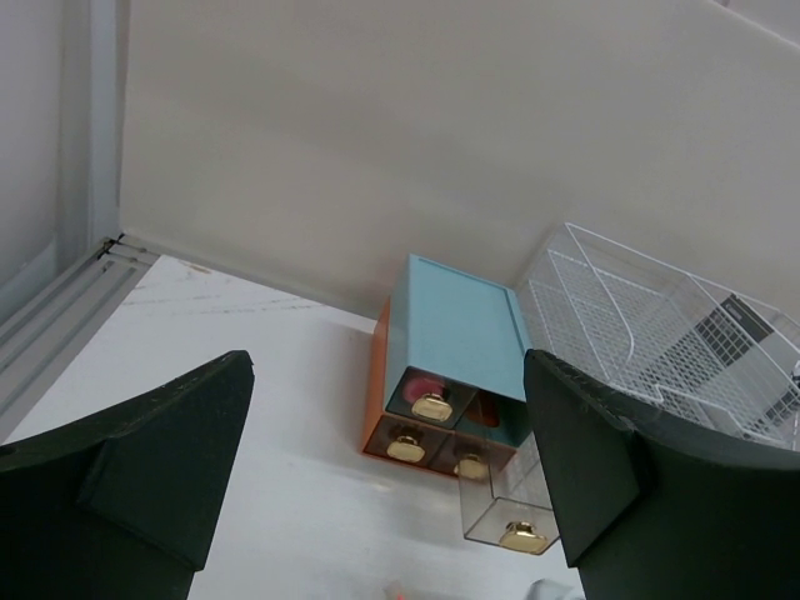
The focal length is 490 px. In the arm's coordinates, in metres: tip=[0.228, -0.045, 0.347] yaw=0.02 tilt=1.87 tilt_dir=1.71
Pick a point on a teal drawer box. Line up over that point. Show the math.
Teal drawer box: at (459, 343)
Going straight down, the gripper lands: below the picture
Error right in the picture ~ 0.146 m
Error up in the picture ~ 0.318 m
Picture right, in the arm's axes = (cos(yaw), sin(yaw)) = (cos(0.02), sin(0.02)) = (1.000, 0.020)
Picture up, in the arm's axes = (-sin(yaw), cos(yaw)) = (-0.020, 1.000)
Move = error right * picture right + error up * picture up = 0.146 * (1.000, 0.020) + 0.318 * (-0.020, 1.000) = (0.140, 0.321) m
Target = tip + move = (0.228, -0.045) + (0.140, 0.321) = (0.368, 0.276) m
Length of the move = sqrt(0.140**2 + 0.321**2) = 0.350 m
Lined up already (within 0.02 m)? 0.350 >= 0.02, so no
